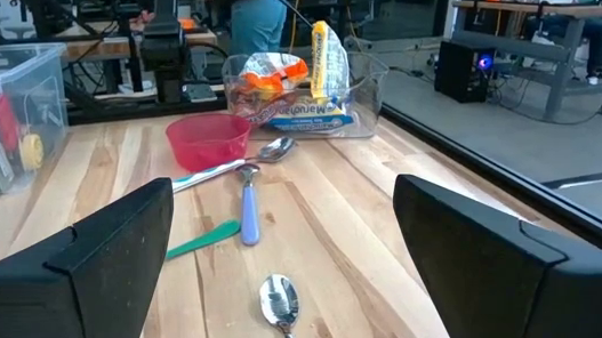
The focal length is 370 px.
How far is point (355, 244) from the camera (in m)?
0.356
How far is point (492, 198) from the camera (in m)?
0.423
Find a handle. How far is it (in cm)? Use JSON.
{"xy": [182, 183], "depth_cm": 45.4}
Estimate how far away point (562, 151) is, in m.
2.349
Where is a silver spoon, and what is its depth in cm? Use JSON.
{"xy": [278, 295], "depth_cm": 28.4}
